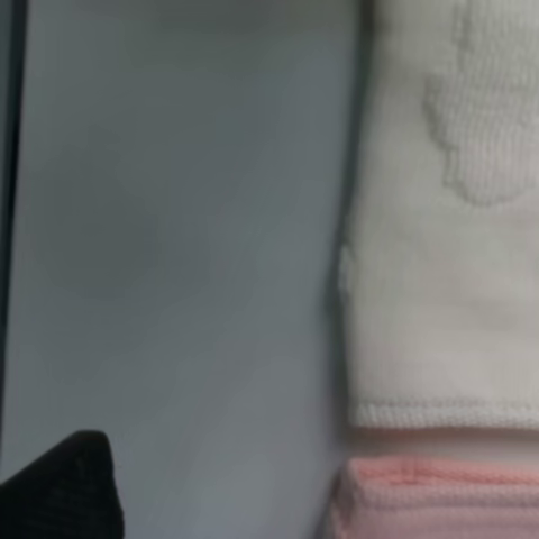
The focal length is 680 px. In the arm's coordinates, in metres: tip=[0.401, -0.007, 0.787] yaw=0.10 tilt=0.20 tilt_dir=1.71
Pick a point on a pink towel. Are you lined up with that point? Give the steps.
Pink towel: at (504, 504)
Spot straight below the gripper: (368, 365)
Offset right in the picture ≈ 0.034 m
Offset up in the picture ≈ -0.034 m
Picture right, in the arm's axes = (cos(yaw), sin(yaw)) = (cos(0.10), sin(0.10)) = (0.995, 0.100)
Picture up, in the arm's axes = (-sin(yaw), cos(yaw)) = (-0.100, 0.995)
Move = offset right × picture right + offset up × picture up = 0.034 × (0.995, 0.100) + (-0.034) × (-0.100, 0.995) = (0.037, -0.030) m
Target = tip + move = (0.401, -0.007) + (0.037, -0.030) = (0.438, -0.037) m
Distance to move = √(0.037² + (-0.030)²) = 0.048 m
Lined up (within 0.02 m)? 0.048 ≥ 0.02, so no
